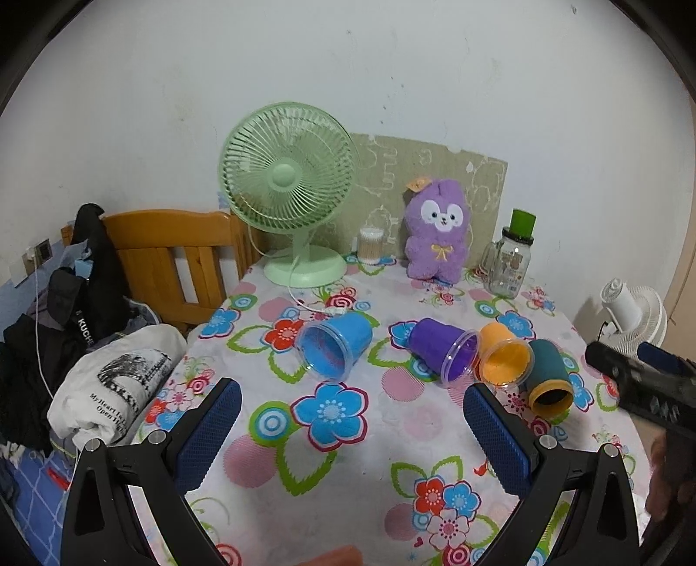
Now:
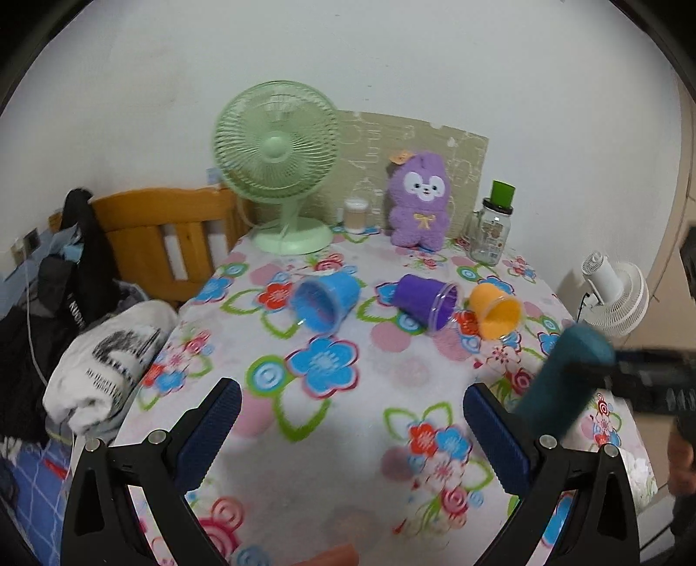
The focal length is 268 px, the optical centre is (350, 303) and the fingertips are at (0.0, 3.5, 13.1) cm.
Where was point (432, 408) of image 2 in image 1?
[442, 463]
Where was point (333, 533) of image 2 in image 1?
out of view
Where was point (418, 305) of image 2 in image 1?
[433, 353]
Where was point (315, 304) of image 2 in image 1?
[324, 347]
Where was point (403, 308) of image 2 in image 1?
[417, 353]
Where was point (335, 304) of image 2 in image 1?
[344, 350]
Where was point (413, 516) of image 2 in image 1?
out of view
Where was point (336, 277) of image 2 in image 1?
[348, 318]
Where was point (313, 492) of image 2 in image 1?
[312, 546]
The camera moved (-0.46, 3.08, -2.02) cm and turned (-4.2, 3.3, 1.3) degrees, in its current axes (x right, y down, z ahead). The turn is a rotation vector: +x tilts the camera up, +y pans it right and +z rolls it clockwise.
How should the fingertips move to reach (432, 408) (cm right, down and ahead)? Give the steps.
In image 1: (442, 463)
Lens distortion: too large to triangulate
Estimated depth ≈ 26.5 cm
Right of the camera ≈ 8.9 cm
Down from the camera ≈ 11.3 cm
From the fingertips = (right, down, depth) - fingertips = (8.9, 11.3, 26.5) - (0.0, 3.5, 13.1) = (8.9, 7.8, 13.4) cm
Would the fingertips close on that exact spot? no
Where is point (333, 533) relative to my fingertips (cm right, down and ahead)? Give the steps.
In image 1: out of view, so can't triangulate
Estimated depth ≈ 15.8 cm
Right of the camera ≈ -1.4 cm
Down from the camera ≈ 18.7 cm
From the fingertips = (right, down, depth) - fingertips = (-1.4, 18.7, 15.8) - (0.0, 3.5, 13.1) = (-1.4, 15.2, 2.7) cm
Would the fingertips close on that exact spot? no
